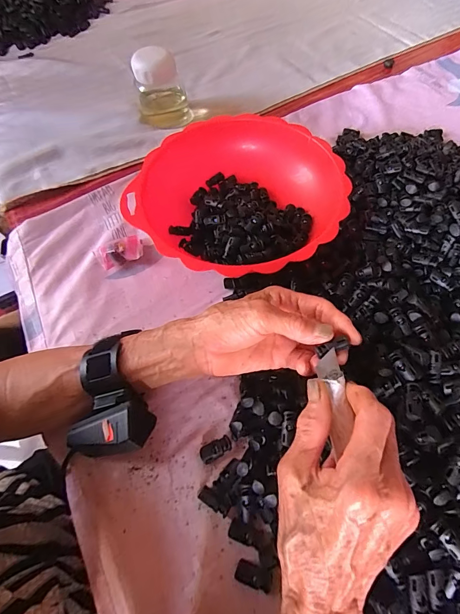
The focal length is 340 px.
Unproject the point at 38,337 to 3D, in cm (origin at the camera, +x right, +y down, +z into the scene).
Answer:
(-21.2, 2.6, 42.4)

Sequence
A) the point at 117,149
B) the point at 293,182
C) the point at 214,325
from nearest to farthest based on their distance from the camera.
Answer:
the point at 214,325
the point at 293,182
the point at 117,149

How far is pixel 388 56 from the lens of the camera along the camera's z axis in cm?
58.6

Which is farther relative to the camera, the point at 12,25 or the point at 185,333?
the point at 12,25

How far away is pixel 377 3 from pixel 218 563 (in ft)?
3.536

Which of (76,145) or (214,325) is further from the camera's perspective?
(76,145)

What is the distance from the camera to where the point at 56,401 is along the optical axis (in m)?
0.336

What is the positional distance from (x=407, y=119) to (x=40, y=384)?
2.043 feet

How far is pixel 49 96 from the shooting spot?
1.920 ft

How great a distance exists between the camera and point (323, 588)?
222mm

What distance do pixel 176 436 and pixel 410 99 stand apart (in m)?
0.631

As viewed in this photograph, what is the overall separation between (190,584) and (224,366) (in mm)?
158

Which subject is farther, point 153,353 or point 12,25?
point 12,25

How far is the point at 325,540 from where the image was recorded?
0.717ft

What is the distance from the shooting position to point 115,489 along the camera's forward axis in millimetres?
334

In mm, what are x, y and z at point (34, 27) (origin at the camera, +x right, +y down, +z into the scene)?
(-400, -577, 653)

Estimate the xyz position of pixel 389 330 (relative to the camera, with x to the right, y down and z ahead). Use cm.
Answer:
(15.2, 1.8, 32.1)

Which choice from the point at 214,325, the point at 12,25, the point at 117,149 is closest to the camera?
the point at 214,325

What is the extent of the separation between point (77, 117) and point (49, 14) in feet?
1.201

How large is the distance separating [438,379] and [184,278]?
28.1cm

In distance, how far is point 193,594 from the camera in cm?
30.4

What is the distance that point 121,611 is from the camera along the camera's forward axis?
12.37 inches

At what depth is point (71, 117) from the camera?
0.547 metres
